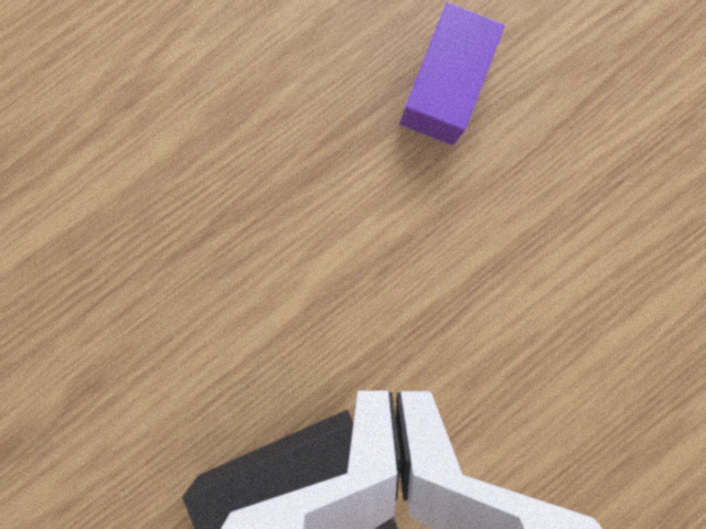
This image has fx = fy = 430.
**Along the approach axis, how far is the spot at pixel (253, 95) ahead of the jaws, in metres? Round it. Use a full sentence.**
Only counting the approach direction, the spot at pixel (253, 95) is forward of the fingertip plane by 0.14 metres.

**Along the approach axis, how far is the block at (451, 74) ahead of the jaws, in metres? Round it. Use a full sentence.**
Only counting the approach direction, the block at (451, 74) is forward of the fingertip plane by 0.12 metres.

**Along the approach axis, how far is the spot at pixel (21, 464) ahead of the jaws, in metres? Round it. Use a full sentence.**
Only counting the approach direction, the spot at pixel (21, 464) is forward of the fingertip plane by 0.06 metres.

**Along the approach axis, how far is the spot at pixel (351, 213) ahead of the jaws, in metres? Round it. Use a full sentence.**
Only counting the approach direction, the spot at pixel (351, 213) is forward of the fingertip plane by 0.12 metres.

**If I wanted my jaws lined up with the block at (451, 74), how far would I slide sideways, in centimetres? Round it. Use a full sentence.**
The horizontal offset in the image from the tool tip to the block at (451, 74) is 3 centimetres to the right.

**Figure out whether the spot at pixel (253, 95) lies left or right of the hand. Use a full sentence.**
To center on the spot at pixel (253, 95), the arm must translate left.

